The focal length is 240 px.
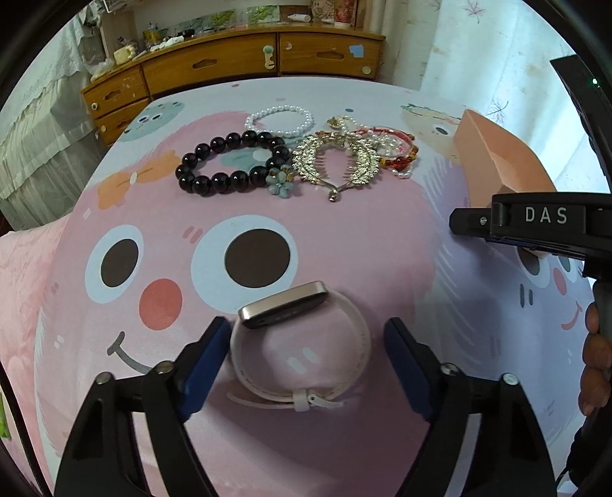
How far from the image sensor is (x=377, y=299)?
0.132 metres

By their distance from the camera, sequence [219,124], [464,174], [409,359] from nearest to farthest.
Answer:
1. [409,359]
2. [464,174]
3. [219,124]

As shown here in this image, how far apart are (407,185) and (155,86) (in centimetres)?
92.7

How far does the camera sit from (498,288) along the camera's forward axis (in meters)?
0.135

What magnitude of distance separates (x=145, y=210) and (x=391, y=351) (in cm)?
20.5

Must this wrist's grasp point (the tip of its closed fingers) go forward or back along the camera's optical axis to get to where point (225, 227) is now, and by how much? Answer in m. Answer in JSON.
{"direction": "forward", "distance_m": 0.023}

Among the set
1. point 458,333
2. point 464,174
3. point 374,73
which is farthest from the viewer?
point 374,73

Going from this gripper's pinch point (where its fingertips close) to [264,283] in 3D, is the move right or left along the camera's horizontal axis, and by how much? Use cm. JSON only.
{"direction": "left", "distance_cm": 2.3}

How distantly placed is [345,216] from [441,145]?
0.602 ft

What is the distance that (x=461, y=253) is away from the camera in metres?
0.149

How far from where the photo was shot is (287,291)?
107 mm

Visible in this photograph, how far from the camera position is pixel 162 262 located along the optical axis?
0.459 ft

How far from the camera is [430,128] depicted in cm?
24.1

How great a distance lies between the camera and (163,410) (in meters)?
0.049

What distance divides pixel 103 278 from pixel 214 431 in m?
0.136

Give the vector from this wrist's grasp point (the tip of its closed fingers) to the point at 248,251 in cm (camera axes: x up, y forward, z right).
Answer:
(4.0, 1.4, -3.5)

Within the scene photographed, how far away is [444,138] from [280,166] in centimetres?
22.0

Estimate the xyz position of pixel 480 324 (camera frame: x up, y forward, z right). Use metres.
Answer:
(-0.044, 0.123, 0.119)

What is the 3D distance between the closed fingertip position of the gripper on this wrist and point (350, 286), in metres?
0.034

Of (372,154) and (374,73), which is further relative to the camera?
(374,73)

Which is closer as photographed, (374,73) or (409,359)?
(409,359)

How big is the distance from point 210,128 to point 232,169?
9.2 centimetres

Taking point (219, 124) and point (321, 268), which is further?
point (219, 124)

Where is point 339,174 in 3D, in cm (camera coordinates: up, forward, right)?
(6.9, 18.1, 2.8)

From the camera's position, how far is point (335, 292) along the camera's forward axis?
0.129 m

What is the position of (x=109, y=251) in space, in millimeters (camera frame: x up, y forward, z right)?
(6, 143, -159)

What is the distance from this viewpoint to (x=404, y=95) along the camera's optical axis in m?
0.298
